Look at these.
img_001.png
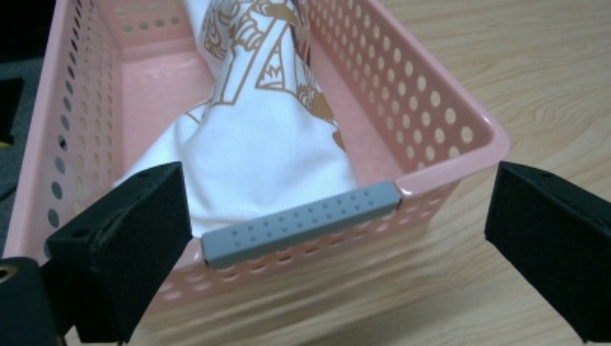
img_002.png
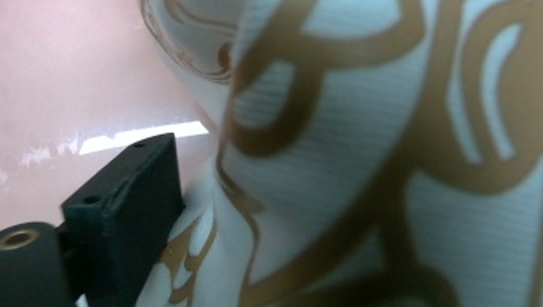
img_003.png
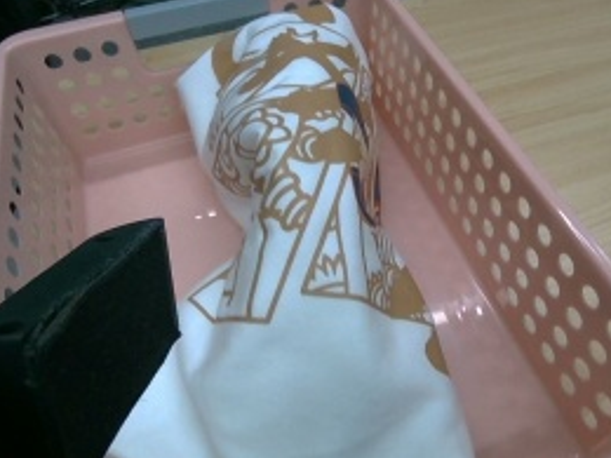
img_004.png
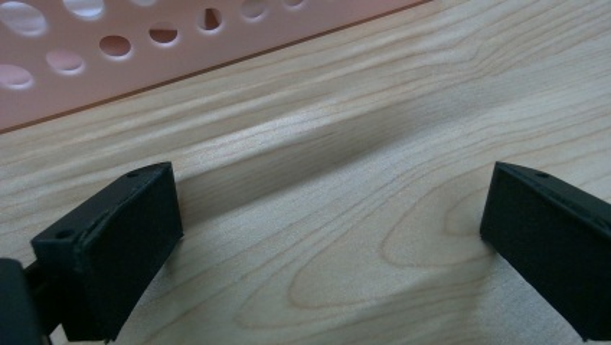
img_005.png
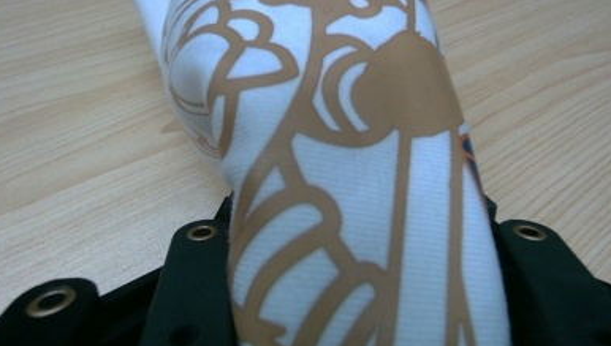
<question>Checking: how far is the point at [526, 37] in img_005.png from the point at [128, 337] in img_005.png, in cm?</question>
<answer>approx. 23.8 centimetres</answer>
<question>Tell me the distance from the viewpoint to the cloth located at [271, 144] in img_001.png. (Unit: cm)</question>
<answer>approx. 18.1 centimetres</answer>
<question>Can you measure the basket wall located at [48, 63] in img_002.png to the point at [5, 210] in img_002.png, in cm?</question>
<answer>approx. 5.4 centimetres</answer>
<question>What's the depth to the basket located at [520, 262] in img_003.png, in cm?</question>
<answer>approx. 21.4 centimetres</answer>
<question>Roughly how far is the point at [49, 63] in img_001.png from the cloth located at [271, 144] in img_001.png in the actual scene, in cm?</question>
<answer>approx. 13.4 centimetres</answer>
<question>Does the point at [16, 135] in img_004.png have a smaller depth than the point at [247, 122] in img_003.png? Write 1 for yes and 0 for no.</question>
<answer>1</answer>
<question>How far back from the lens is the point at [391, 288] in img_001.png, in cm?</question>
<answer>approx. 19.0 centimetres</answer>
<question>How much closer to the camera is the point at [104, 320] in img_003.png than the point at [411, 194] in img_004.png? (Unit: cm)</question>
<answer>2.3 centimetres</answer>
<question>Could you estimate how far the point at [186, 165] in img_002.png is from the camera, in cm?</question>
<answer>approx. 11.9 centimetres</answer>
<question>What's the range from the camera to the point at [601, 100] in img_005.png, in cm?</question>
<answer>approx. 17.4 centimetres</answer>
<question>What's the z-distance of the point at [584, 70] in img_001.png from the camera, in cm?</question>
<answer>approx. 32.4 centimetres</answer>
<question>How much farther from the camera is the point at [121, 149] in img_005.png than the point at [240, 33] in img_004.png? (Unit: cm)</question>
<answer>4.4 centimetres</answer>
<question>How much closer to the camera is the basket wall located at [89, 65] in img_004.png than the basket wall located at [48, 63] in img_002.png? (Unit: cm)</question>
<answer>3.4 centimetres</answer>
